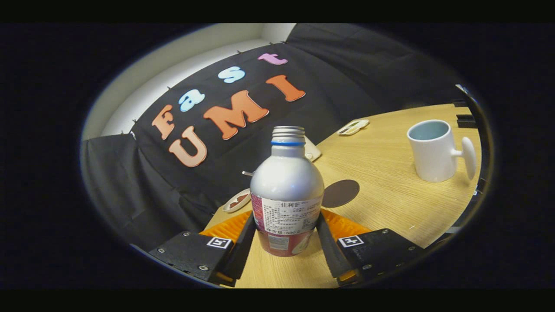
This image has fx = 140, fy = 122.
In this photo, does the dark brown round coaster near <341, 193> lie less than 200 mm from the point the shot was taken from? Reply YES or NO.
NO
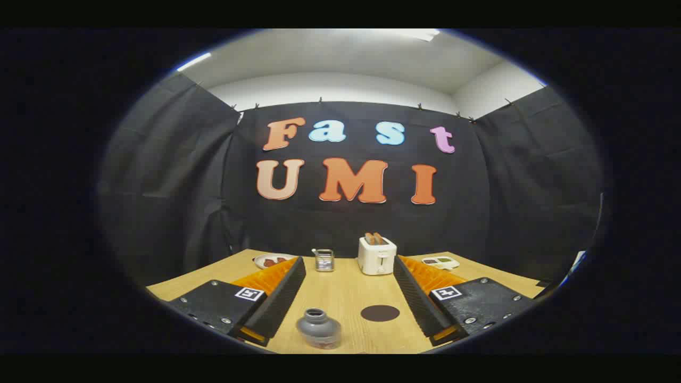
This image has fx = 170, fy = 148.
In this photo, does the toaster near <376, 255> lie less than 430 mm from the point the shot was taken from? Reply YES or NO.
NO
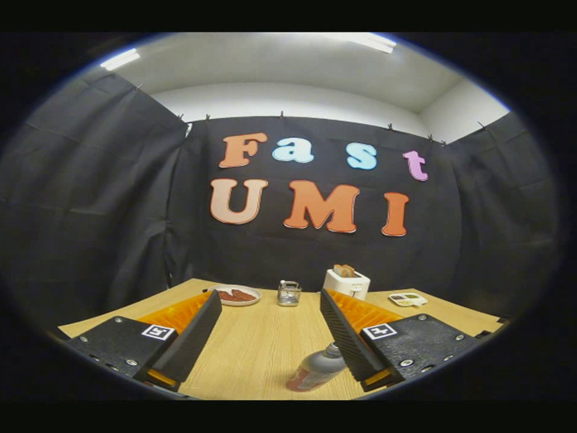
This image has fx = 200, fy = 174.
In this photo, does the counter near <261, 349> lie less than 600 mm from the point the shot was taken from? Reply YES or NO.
YES
